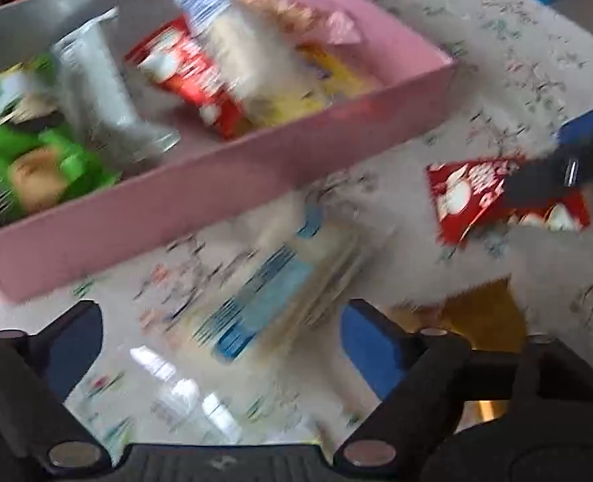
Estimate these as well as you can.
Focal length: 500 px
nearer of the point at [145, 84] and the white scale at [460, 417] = white scale not found
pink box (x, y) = [199, 185]
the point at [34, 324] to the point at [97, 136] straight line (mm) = 90
